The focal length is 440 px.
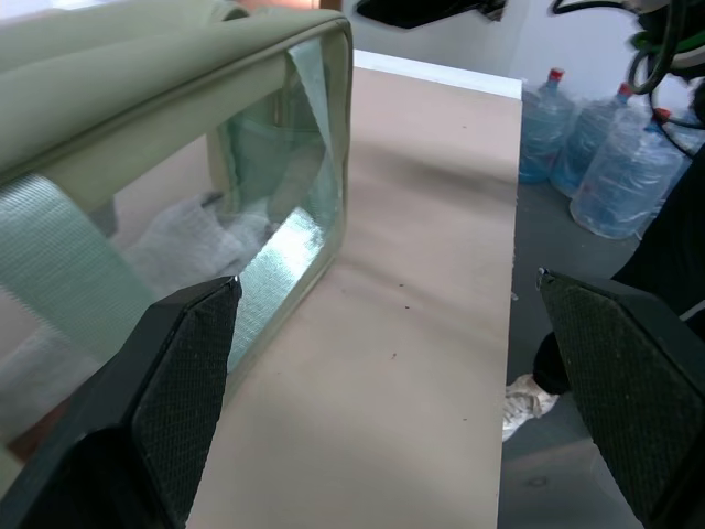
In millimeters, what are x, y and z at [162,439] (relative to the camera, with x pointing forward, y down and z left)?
(62, 25, 28)

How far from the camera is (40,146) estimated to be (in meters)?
0.097

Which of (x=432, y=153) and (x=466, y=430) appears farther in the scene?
(x=432, y=153)

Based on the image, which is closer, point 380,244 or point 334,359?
point 334,359

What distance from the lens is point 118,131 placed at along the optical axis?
115 mm

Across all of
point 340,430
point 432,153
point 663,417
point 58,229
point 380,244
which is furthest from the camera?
point 432,153

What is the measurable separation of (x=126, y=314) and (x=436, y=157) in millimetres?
359

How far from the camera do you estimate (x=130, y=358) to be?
0.213 feet

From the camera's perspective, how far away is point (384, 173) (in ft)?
1.288

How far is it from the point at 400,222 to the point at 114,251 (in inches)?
9.64

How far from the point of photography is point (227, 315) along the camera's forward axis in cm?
9.3

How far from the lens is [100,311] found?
118 millimetres

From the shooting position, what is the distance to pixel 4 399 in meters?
0.167

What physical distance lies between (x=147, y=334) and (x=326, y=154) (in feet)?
0.546

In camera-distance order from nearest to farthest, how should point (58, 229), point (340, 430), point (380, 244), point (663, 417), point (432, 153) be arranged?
point (663, 417), point (58, 229), point (340, 430), point (380, 244), point (432, 153)

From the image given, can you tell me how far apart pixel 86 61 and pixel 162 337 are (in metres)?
0.083

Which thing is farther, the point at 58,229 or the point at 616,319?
the point at 58,229

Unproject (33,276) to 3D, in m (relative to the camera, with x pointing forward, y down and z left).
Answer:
(0.103, 0.003, 0.076)

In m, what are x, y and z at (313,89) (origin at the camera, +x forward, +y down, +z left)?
(0.190, -0.076, 0.018)

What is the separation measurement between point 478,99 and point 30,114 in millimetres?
561

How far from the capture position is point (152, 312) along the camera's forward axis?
0.076m

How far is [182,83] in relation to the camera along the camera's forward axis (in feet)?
0.415
